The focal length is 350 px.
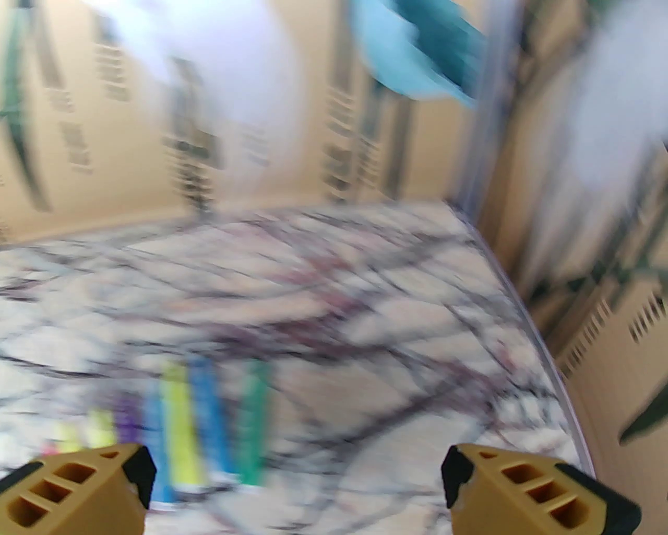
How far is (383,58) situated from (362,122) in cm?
9.4

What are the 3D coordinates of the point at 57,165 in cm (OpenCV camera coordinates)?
(-35.5, -15.3, 39.6)

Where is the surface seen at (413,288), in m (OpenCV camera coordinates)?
(0.122, 0.019, 0.369)

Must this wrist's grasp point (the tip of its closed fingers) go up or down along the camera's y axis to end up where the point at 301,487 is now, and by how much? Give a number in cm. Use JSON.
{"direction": "down", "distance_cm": 11.3}

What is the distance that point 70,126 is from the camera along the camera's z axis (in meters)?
0.36

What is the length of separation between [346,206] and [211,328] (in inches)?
10.03

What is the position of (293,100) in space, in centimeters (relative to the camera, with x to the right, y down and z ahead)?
(-1.0, -21.1, 39.8)

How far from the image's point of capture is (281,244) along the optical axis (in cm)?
42.1

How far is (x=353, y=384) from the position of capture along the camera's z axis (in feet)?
0.95

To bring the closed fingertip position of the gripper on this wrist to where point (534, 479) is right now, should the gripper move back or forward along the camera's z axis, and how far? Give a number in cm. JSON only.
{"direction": "back", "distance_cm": 3.2}

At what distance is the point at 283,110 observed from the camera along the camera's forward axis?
0.41m

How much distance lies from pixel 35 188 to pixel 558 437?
738 millimetres

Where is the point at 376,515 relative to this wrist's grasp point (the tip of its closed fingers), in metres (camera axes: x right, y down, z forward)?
(0.054, 0.131, 0.116)

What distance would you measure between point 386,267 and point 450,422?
191mm

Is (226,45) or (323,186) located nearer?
(226,45)

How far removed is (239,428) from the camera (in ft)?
0.85

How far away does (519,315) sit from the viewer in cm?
33.5

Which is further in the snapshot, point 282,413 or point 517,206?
point 517,206

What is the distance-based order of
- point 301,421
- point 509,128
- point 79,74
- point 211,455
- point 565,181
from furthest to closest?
point 509,128, point 79,74, point 565,181, point 301,421, point 211,455

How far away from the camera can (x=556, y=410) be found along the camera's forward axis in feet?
0.81

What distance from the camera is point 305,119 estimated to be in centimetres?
41.9

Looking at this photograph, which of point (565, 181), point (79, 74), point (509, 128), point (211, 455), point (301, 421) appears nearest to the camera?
point (211, 455)

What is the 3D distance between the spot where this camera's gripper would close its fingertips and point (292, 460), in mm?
180

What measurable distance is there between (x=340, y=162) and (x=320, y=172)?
0.03 metres

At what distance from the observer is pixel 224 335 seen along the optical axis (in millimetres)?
327

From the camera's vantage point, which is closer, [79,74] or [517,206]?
[79,74]

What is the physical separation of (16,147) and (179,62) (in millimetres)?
286
